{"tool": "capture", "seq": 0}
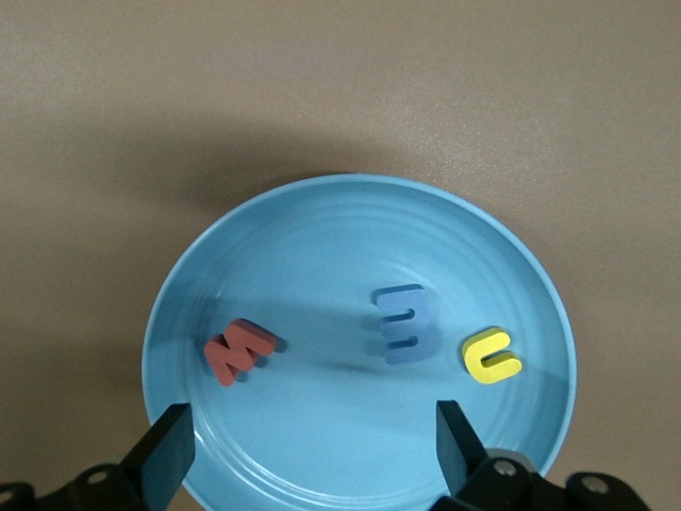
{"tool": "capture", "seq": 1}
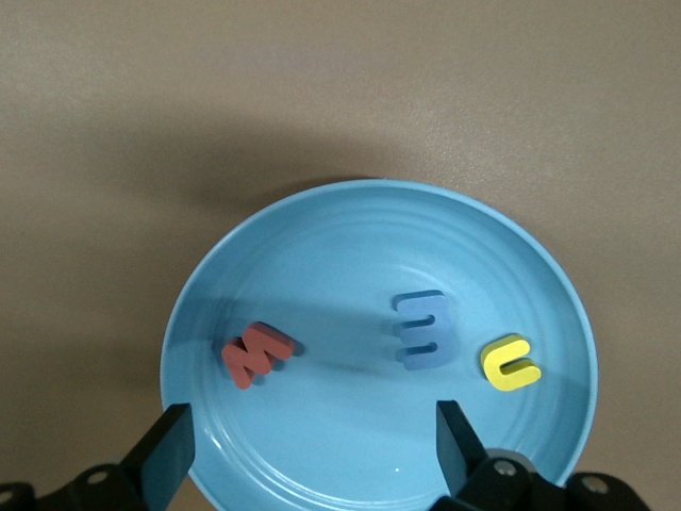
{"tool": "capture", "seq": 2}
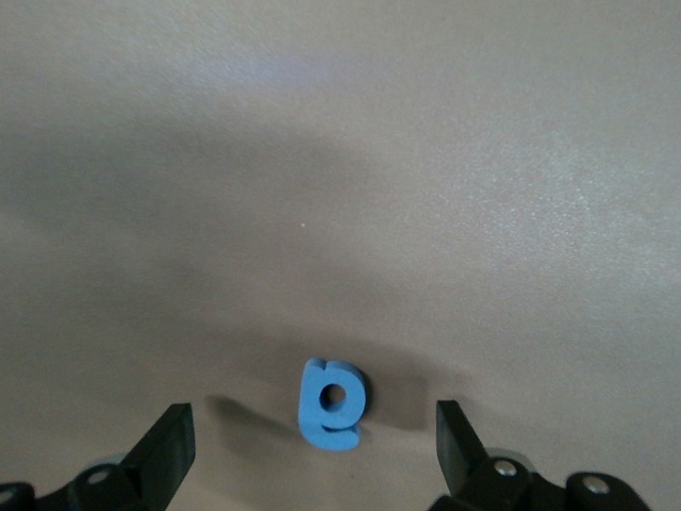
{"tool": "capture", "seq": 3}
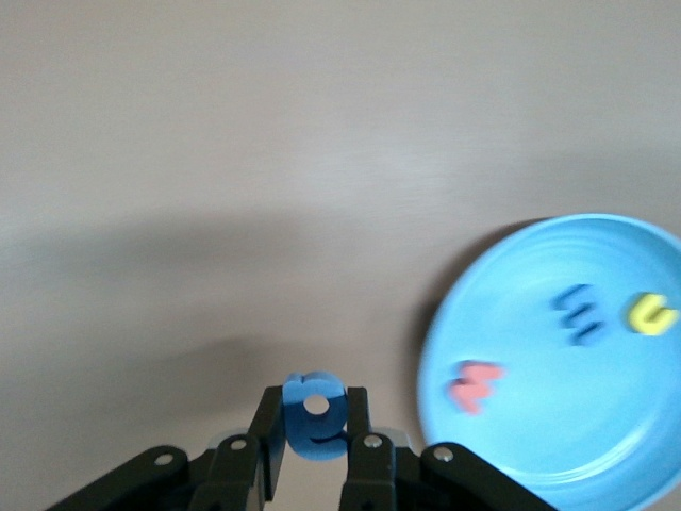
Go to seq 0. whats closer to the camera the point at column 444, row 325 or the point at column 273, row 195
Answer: the point at column 273, row 195
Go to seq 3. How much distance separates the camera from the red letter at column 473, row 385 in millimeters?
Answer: 257 mm
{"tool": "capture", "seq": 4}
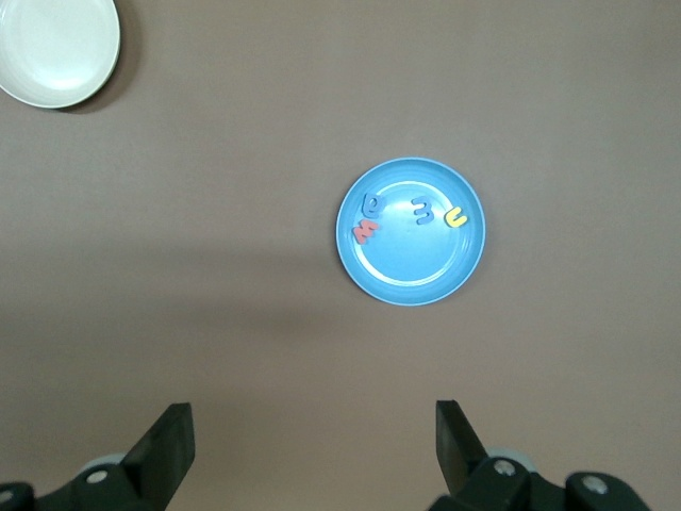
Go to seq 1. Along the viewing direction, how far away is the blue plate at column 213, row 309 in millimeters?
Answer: 193 mm
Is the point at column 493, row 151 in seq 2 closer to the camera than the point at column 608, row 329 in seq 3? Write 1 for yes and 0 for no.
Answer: 1
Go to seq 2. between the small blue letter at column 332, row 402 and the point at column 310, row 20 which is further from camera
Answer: the small blue letter at column 332, row 402
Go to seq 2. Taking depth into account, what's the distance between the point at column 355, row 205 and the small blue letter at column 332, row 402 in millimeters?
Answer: 73 mm
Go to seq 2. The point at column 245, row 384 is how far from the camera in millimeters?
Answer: 157 mm
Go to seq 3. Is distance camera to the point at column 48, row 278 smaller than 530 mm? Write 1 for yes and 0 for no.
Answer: 1
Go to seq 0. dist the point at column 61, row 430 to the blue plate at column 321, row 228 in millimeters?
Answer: 187 mm
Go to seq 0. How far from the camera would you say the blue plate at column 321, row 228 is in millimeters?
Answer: 191 mm
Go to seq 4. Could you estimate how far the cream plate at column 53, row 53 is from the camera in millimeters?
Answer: 560 mm
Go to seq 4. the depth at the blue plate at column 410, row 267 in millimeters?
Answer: 571 mm
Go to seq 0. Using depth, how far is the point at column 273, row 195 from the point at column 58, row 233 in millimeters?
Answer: 118 mm
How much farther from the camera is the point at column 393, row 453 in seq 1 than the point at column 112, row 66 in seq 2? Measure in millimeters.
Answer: 77 mm
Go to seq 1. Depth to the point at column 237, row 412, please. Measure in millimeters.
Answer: 213 mm
